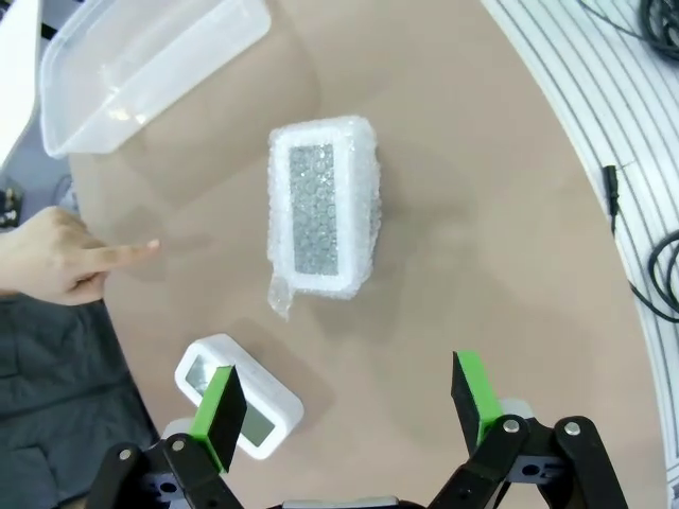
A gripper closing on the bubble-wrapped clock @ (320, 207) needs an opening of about 10 centimeters.
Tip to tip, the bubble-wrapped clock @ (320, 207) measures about 15 centimeters.
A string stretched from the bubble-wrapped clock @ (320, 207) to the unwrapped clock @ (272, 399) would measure 20 centimeters.
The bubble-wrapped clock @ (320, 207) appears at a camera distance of 31 centimeters.
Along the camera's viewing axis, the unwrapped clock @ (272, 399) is 36 centimeters out.
